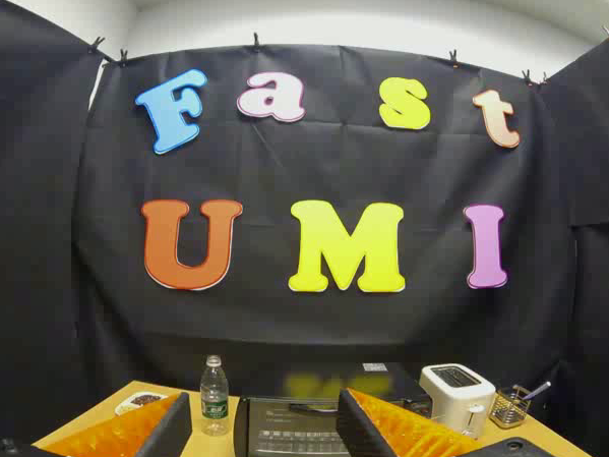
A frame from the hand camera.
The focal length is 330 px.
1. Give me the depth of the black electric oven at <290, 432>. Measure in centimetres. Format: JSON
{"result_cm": 43.3}
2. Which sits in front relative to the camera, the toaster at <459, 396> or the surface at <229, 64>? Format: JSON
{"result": "toaster at <459, 396>"}
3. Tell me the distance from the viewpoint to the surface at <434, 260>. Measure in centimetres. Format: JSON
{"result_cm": 89.9}
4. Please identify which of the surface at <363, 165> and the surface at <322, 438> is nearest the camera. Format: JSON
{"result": "surface at <322, 438>"}
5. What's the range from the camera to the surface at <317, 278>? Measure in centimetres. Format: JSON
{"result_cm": 89.7}
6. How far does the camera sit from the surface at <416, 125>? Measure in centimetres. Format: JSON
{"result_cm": 101.2}
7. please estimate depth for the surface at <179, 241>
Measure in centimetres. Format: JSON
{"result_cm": 89.8}
